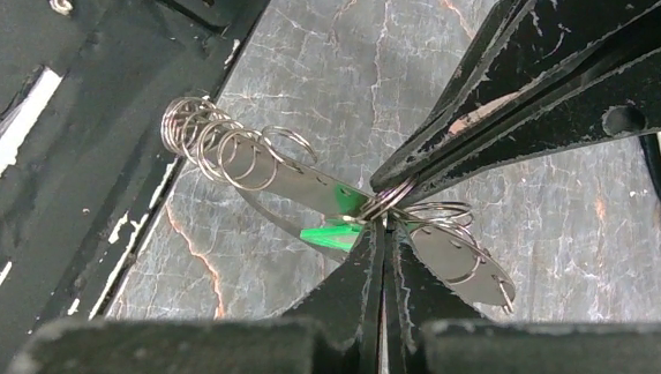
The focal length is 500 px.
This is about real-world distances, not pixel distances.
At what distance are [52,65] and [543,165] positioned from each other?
33.6 centimetres

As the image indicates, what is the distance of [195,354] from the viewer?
0.034m

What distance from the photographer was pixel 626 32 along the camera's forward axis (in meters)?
0.097

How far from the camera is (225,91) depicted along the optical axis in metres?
0.271

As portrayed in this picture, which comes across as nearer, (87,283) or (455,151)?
(455,151)

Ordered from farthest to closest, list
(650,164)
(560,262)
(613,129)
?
(650,164) → (560,262) → (613,129)

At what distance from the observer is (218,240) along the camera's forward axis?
0.873ft

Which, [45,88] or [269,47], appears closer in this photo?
[45,88]

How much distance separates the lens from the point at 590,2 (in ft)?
0.304

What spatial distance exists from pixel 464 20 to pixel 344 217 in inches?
9.78

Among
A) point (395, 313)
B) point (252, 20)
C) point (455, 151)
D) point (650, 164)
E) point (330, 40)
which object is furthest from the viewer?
point (650, 164)

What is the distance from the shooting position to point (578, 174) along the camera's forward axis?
41.0 centimetres

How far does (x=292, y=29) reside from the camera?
0.290m

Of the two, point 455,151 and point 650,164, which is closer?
point 455,151

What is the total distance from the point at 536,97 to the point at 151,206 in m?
0.195

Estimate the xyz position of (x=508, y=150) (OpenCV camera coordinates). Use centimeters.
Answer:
(4.6, -0.9, 12.4)

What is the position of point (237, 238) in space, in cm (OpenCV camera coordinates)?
(-4.8, 2.7, 27.1)

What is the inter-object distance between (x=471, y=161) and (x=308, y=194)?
0.062 m

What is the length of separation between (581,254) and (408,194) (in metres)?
0.327

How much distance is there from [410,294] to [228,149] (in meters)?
0.111

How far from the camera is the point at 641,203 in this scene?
0.456 m

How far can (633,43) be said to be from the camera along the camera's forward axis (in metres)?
0.096

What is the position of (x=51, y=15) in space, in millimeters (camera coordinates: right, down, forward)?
(-121, -75, 231)
